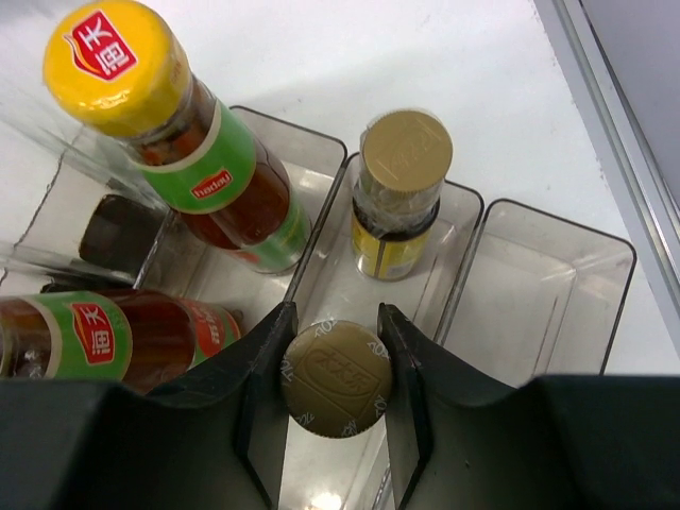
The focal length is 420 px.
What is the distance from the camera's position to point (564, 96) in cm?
28.9

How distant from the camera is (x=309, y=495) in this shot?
251mm

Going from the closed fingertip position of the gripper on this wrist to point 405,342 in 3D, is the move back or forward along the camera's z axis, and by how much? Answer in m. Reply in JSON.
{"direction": "back", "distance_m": 0.046}

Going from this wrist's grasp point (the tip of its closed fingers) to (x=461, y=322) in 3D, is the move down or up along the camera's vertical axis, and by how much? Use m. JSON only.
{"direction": "down", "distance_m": 0.023}

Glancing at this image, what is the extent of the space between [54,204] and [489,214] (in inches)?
11.65

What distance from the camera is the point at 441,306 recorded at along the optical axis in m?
0.262

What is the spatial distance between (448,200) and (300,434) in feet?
0.552

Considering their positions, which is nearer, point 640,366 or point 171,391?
point 171,391

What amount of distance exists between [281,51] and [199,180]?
0.217m

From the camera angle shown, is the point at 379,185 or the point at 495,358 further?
the point at 495,358

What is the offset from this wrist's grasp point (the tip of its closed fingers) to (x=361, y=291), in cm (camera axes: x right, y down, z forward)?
(1.7, 0.4, 12.4)

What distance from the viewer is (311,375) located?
3.74 inches

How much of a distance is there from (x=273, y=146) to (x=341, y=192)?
63 millimetres

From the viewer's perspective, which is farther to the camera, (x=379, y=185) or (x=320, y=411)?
(x=379, y=185)

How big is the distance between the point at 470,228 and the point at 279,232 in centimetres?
11.4

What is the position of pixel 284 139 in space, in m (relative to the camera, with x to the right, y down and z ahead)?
(-0.032, -0.070, 0.256)

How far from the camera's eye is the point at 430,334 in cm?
26.2

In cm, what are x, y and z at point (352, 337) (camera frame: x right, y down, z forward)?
(0.4, 1.9, 9.5)

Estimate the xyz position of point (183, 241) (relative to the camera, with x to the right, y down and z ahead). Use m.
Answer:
(-0.094, -0.007, 0.256)

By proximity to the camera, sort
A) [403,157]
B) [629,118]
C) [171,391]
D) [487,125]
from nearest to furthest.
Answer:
1. [171,391]
2. [403,157]
3. [487,125]
4. [629,118]

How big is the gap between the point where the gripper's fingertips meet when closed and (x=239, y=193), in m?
0.056

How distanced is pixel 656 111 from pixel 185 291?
361mm

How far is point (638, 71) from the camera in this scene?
0.310 m

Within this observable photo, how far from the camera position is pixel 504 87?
0.293 m

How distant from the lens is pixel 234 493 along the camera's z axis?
0.238ft

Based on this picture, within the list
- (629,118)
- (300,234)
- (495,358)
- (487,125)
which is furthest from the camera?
(629,118)

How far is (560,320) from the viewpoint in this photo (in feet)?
0.855
